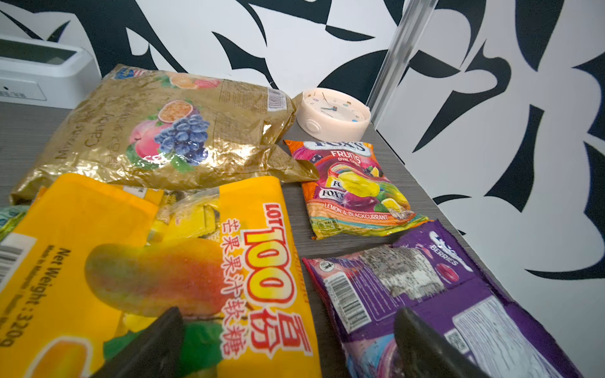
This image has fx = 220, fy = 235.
what is distance of point (52, 145) to the camera
A rough figure will do. -> 7 inches
Guess how far point (120, 148) is from the lens. A rough figure will do. -> 7 inches
the depth at the round cream clock at pixel (332, 115)? A rough figure will do. -> 14 inches
What's the straight distance from the gold packet at pixel (167, 130) over to the round cream clock at pixel (332, 115)? A rough figure will do. -> 10 inches
Need depth of the gold packet at pixel (167, 130) from the camera. A rough figure will do. -> 7 inches
Of the two, point (164, 46) and point (194, 212), which one is farther back? -> Point (164, 46)
